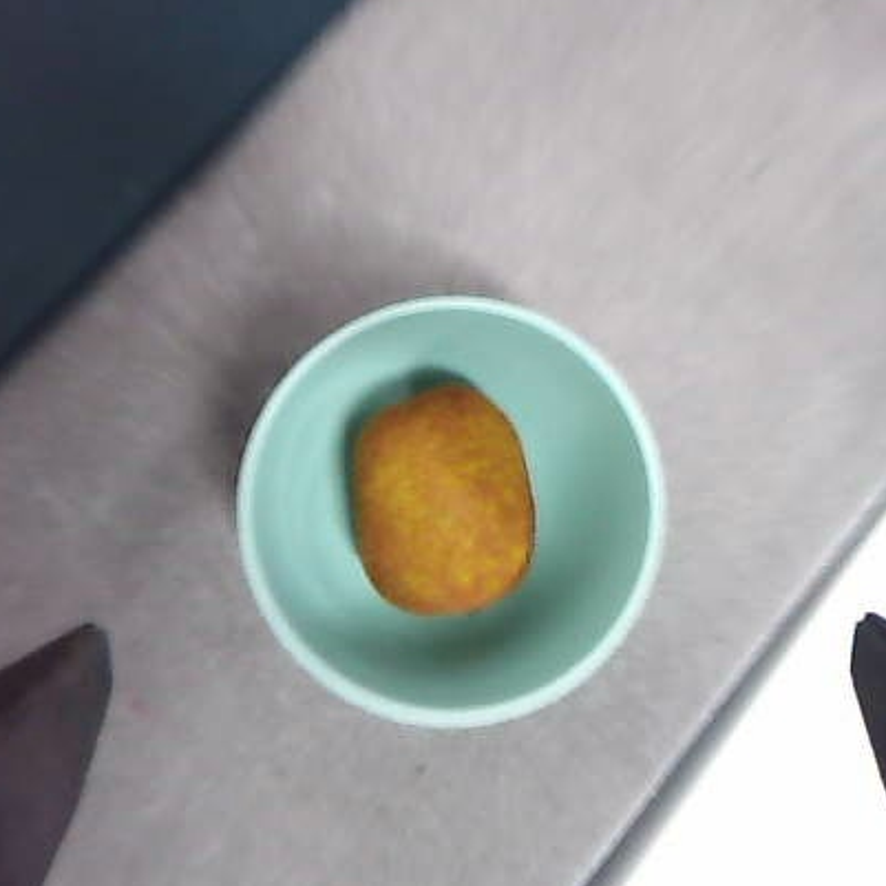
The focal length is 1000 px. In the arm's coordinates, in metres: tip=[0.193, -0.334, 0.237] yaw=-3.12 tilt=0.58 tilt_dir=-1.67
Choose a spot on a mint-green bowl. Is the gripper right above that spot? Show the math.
Mint-green bowl: pixel (294, 540)
Where the gripper would land: (442, 636)
Offset right in the picture ≈ -0.046 m
Offset up in the picture ≈ 0.029 m
Picture right, in the arm's axes = (cos(yaw), sin(yaw)) = (cos(-3.12), sin(-3.12)) = (-1.000, -0.022)
Picture up, in the arm's axes = (-sin(yaw), cos(yaw)) = (0.022, -1.000)
Move = offset right × picture right + offset up × picture up = -0.046 × (-1.000, -0.022) + 0.029 × (0.022, -1.000) = (0.047, -0.028) m
New position = tip + move = (0.193, -0.334) + (0.047, -0.028) = (0.240, -0.362) m
Length of the move = √(0.047² + (-0.028)²) = 0.055 m
Lined up (within 0.02 m)? 0.055 ≥ 0.02, so no
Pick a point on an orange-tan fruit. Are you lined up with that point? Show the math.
Orange-tan fruit: pixel (440, 496)
Where the gripper would land: (442, 636)
Offset right in the picture ≈ -0.002 m
Offset up in the picture ≈ 0.041 m
Picture right, in the arm's axes = (cos(yaw), sin(yaw)) = (cos(-3.12), sin(-3.12)) = (-1.000, -0.022)
Picture up, in the arm's axes = (-sin(yaw), cos(yaw)) = (0.022, -1.000)
Move = offset right × picture right + offset up × picture up = -0.002 × (-1.000, -0.022) + 0.041 × (0.022, -1.000) = (0.003, -0.041) m
New position = tip + move = (0.193, -0.334) + (0.003, -0.041) = (0.196, -0.375) m
Length of the move = √(0.003² + (-0.041)²) = 0.041 m
Lined up (within 0.02 m)? 0.041 ≥ 0.02, so no
